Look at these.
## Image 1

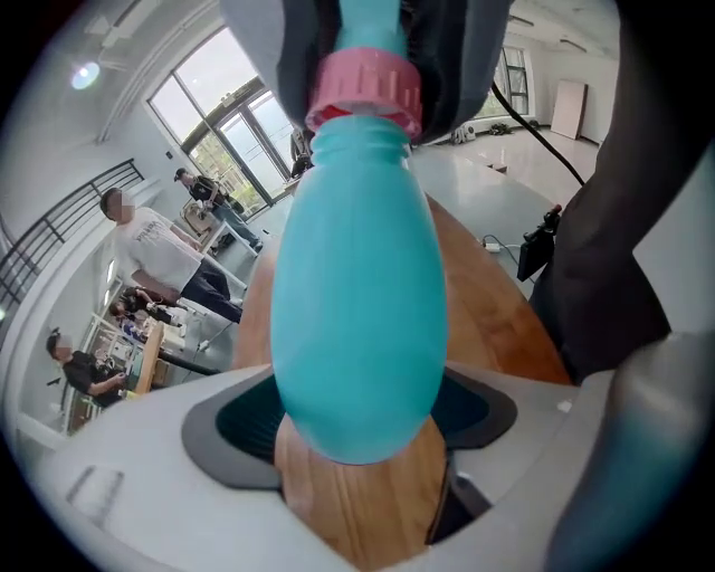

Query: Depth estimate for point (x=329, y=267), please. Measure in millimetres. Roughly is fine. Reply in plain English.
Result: About 63 millimeters.
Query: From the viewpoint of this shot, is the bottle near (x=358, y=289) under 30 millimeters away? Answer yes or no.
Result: no
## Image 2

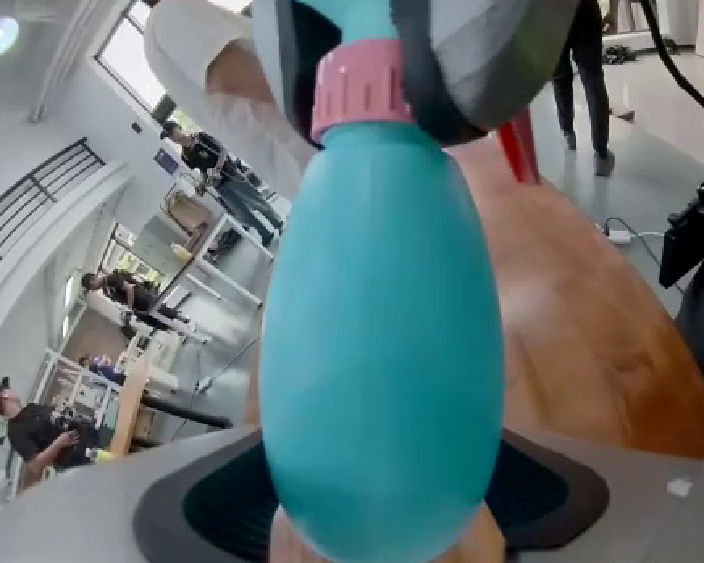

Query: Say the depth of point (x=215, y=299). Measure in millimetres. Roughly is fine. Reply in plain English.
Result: The depth is 3294 millimeters.
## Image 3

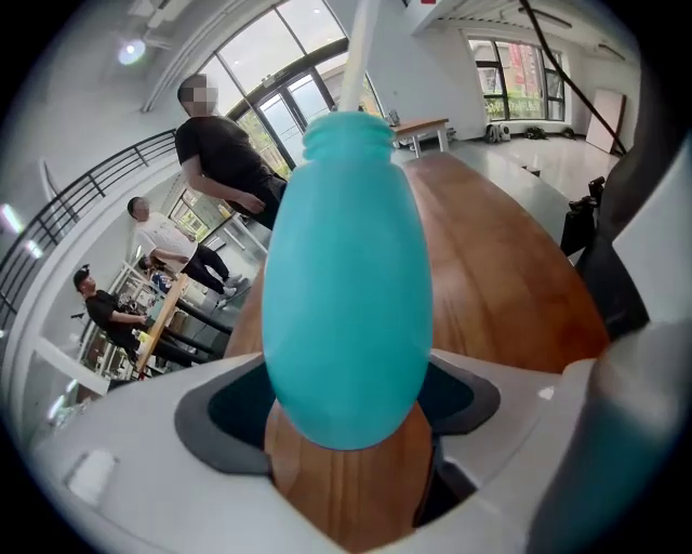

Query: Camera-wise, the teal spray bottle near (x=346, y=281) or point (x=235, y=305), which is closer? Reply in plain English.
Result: It's the teal spray bottle near (x=346, y=281).
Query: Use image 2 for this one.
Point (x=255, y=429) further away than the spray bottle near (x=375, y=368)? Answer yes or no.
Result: yes
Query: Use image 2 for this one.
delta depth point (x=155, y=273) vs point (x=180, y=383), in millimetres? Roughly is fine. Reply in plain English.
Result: 1989 millimeters, approximately.
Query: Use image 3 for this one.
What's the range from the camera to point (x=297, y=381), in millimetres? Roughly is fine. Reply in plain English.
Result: That's 49 millimeters.
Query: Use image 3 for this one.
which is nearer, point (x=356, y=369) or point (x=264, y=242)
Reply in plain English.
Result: Point (x=356, y=369) is closer.
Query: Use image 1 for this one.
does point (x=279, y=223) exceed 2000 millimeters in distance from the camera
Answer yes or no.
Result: yes
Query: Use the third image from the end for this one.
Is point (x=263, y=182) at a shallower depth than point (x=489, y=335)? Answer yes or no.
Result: no
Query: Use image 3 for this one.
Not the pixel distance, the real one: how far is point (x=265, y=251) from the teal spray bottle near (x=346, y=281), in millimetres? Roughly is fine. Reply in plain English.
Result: Roughly 2308 millimeters.
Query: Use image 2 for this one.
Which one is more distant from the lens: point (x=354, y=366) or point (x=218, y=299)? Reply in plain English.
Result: The more distant is point (x=218, y=299).
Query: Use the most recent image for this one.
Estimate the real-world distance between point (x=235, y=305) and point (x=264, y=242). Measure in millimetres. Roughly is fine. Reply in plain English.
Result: Straight line: 1226 millimeters.
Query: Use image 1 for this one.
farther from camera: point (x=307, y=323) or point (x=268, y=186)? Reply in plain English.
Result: The more distant is point (x=268, y=186).
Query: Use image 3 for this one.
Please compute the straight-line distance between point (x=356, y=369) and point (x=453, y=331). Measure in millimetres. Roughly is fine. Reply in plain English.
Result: It's about 152 millimeters.
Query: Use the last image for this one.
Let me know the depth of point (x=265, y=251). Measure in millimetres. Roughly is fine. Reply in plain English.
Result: Roughly 2063 millimeters from the viewpoint.
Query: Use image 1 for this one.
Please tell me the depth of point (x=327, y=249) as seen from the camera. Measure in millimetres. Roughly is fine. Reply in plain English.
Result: Looks like 64 millimeters.
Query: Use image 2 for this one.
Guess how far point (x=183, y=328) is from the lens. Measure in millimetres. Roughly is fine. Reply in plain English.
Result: Roughly 2473 millimeters.
